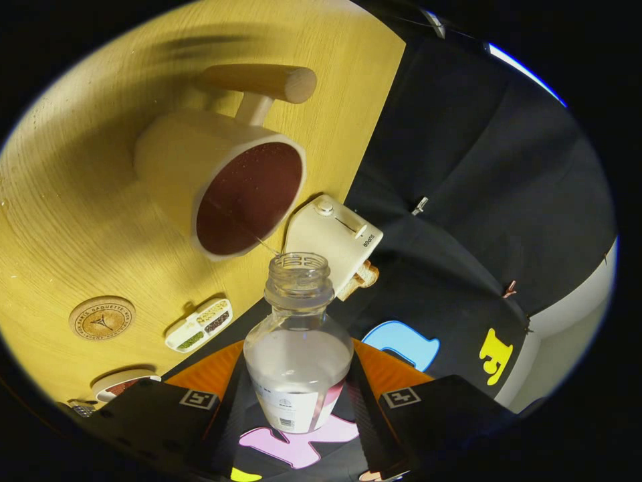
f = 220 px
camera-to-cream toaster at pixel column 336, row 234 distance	38.1 centimetres
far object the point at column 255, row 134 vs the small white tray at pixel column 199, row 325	the small white tray at pixel column 199, row 325
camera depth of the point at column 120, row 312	15.3 centimetres
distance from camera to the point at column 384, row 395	6.6 centimetres
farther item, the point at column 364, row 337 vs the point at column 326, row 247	the point at column 364, row 337
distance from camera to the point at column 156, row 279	19.6 centimetres
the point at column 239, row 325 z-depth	53.4 centimetres
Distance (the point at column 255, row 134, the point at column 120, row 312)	25.1 centimetres
